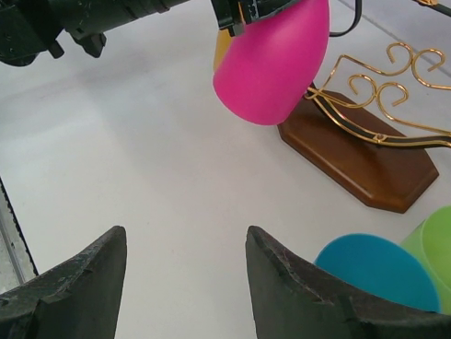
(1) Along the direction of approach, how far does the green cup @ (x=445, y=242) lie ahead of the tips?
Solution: Roughly 6.3 cm.
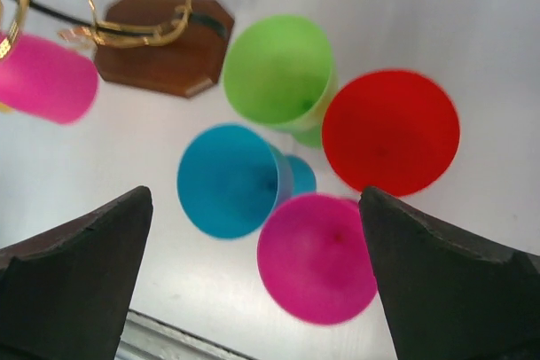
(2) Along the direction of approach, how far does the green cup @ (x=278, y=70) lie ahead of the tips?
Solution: Roughly 17.6 cm.
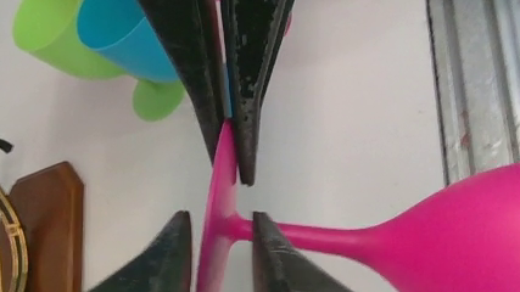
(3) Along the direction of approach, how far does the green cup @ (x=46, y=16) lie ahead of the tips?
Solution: Roughly 30.8 cm.
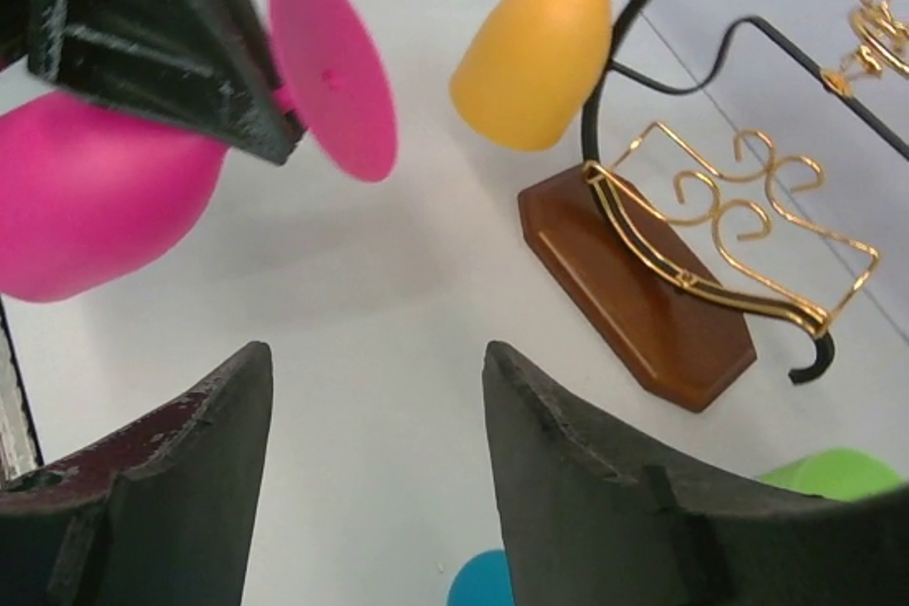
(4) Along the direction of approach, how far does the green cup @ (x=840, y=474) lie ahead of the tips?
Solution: Roughly 3.0 cm.
